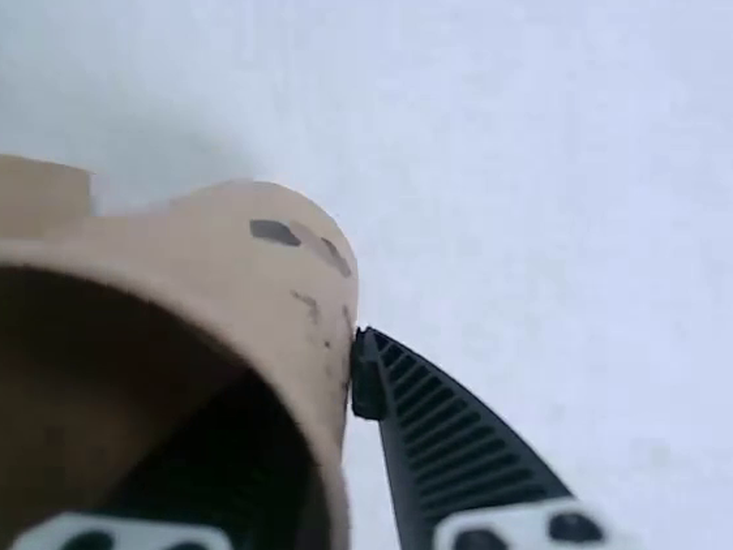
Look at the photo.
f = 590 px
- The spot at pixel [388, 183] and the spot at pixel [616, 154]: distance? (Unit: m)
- 0.079 metres
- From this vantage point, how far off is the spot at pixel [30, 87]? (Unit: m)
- 0.194 metres
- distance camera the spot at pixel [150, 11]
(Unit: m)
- 0.190 metres
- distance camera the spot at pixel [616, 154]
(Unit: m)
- 0.198 metres
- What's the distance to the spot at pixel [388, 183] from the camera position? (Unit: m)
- 0.200 metres
